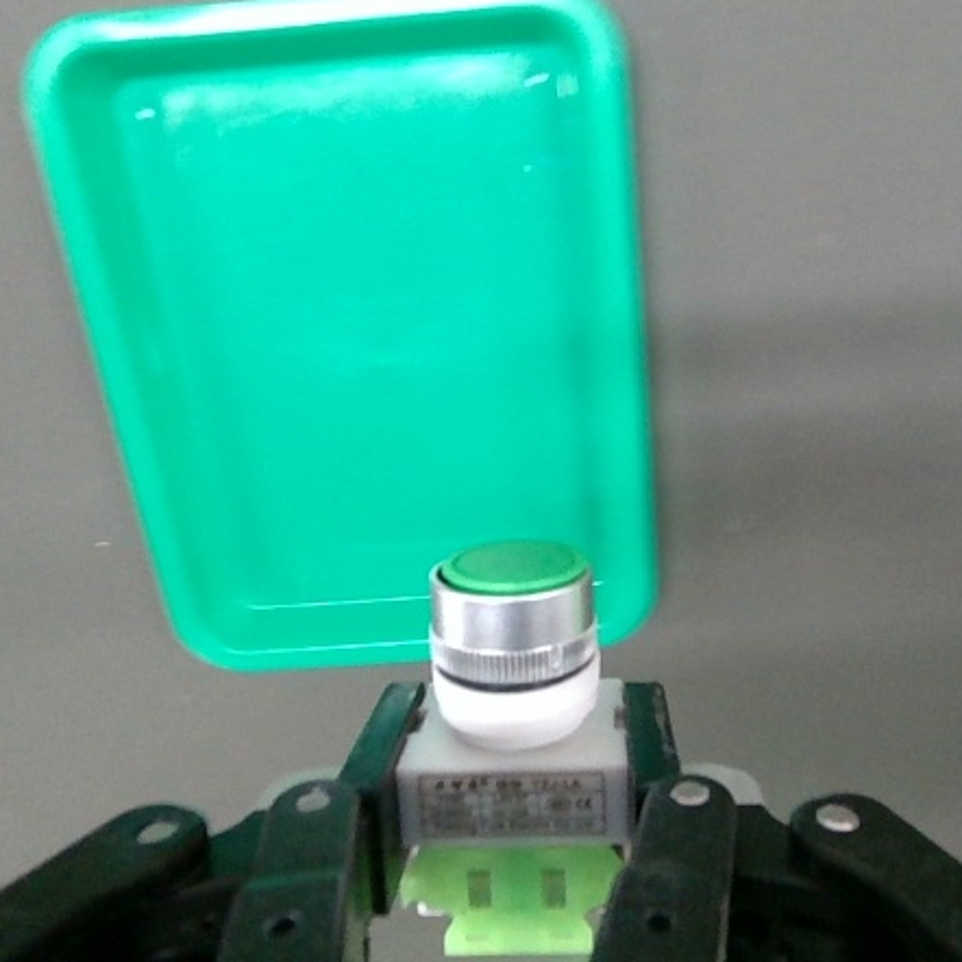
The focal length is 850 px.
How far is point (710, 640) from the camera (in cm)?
49.7
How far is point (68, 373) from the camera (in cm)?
43.9
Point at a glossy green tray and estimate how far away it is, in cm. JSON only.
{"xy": [347, 210], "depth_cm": 41.1}
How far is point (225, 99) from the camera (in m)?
0.393
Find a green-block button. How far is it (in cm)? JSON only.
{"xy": [508, 569], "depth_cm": 14.6}
